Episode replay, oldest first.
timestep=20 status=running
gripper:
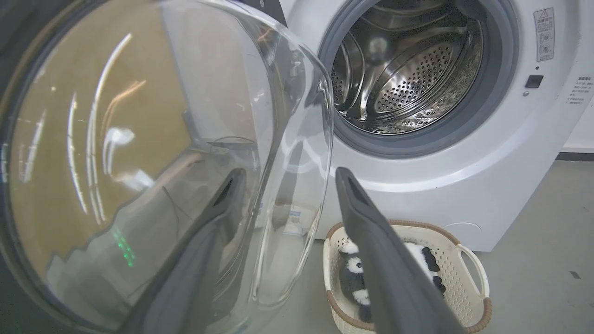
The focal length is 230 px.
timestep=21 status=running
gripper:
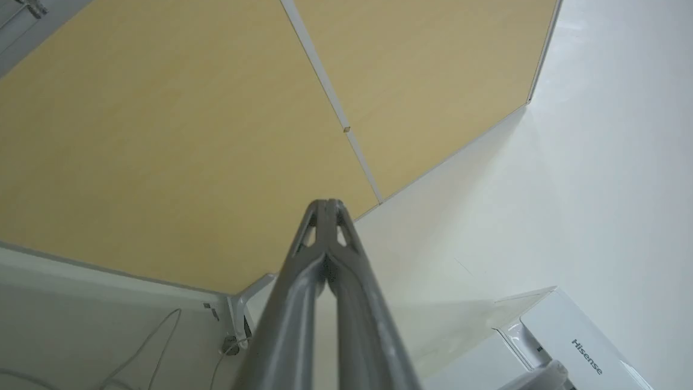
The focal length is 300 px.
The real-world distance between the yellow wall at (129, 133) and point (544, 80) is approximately 59.2 inches.
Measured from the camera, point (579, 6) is 53.6 inches away.
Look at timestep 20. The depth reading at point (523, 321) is 18.7 inches.
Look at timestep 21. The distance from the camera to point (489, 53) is 34.2 inches.
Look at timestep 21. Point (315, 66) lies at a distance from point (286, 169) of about 10.7 inches.
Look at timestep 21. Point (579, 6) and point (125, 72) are 72.7 inches apart.
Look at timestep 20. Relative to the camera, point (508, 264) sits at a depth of 23.3 inches.
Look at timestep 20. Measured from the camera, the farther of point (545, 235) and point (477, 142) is point (545, 235).
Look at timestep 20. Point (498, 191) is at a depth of 19.0 inches.
